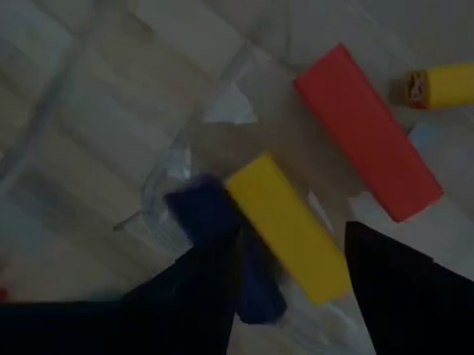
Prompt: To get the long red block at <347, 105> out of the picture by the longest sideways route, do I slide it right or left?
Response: left

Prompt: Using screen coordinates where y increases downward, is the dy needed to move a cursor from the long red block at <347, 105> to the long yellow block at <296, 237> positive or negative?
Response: positive

